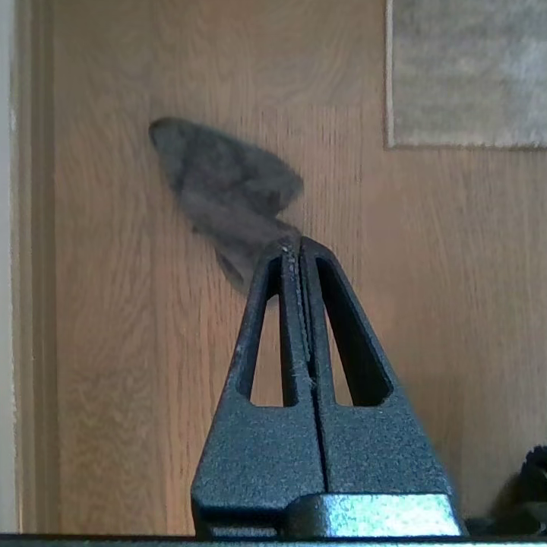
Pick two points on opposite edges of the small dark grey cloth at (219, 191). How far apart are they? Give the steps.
Actual size ≈ 12.9 cm
Edges: (186, 214), (274, 155)
Size in the image = √((274 - 186)² + (214 - 155)²) = 106 px
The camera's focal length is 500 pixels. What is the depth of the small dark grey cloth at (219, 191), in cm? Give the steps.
Depth = focal length · actual size / size in the image = 500 · 12.9 / 106 = 60.8 cm
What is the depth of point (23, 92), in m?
0.53
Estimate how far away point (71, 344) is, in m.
0.60
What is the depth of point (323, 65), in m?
0.58
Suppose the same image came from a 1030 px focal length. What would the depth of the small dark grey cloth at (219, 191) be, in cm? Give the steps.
Depth = focal length · actual size / size in the image = 1030 · 12.9 / 106 = 125.3 cm
